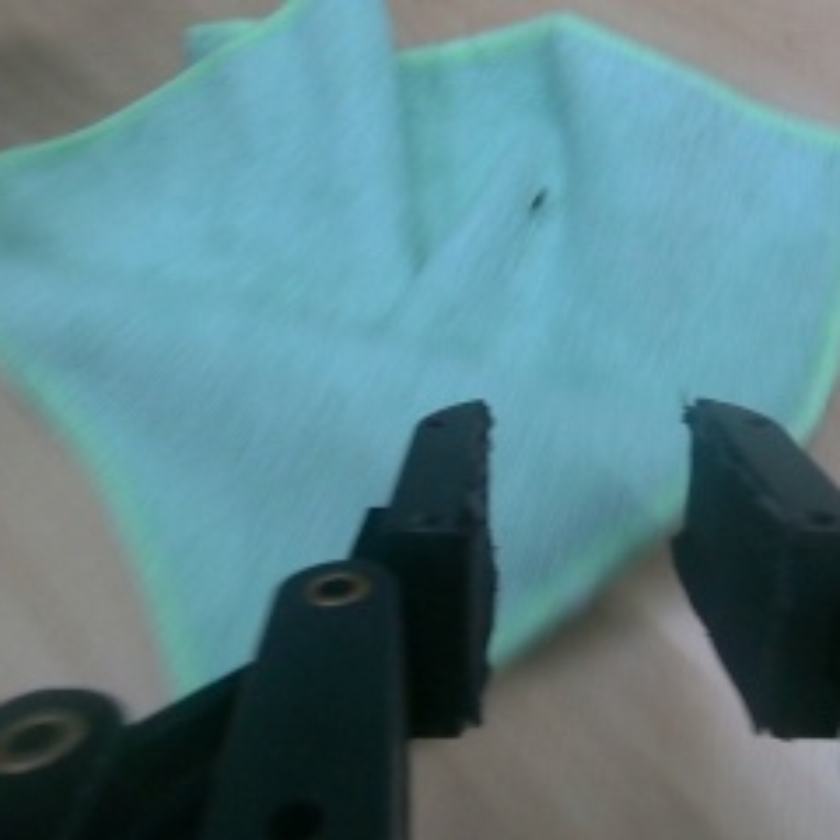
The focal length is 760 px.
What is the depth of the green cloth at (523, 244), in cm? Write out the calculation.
Actual span ~ 20.6 cm
Edges: (99, 489), (760, 108)
Span in the image = sqrt((760 - 99)**2 + (489 - 108)**2) = 763 px
Distance from the camera = focal length * actual span / span in the image = 760 * 20.6 / 763 = 20.5 cm
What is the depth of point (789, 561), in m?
0.074
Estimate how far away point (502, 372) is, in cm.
18.8
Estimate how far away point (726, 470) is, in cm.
8.9
